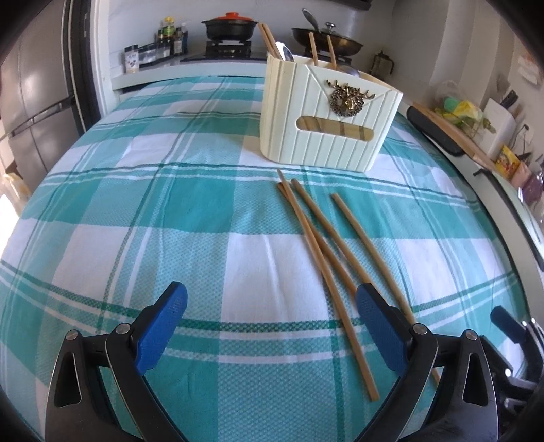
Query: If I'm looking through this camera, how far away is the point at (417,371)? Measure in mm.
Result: Approx. 42mm.
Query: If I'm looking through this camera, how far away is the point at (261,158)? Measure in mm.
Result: Approx. 253mm.
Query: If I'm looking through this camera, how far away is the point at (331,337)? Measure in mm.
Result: Approx. 128mm.
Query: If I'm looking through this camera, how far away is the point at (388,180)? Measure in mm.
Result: Approx. 263mm.
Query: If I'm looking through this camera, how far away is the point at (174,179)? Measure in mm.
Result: Approx. 210mm.
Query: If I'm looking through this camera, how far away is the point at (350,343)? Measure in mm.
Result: Approx. 125mm.
